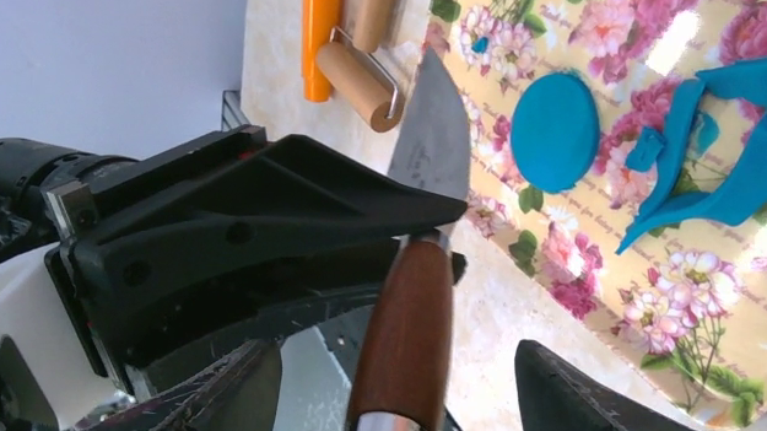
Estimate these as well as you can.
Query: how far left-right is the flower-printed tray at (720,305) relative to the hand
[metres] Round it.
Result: 0.15 meters right
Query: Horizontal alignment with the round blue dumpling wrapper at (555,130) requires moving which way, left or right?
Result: Right
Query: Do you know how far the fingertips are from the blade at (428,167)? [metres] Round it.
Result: Approximately 0.09 meters
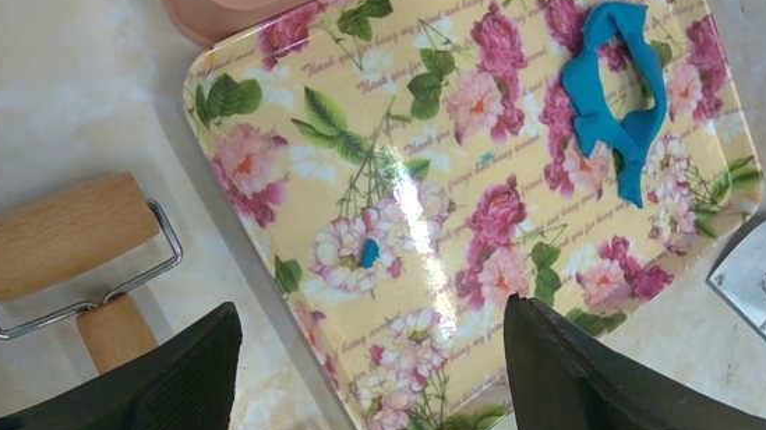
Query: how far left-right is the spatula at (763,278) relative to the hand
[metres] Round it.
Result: 0.26 meters right
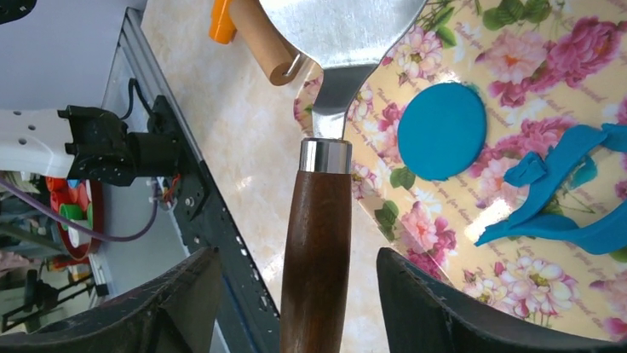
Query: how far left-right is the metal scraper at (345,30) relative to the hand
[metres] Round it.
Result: 0.02 meters right
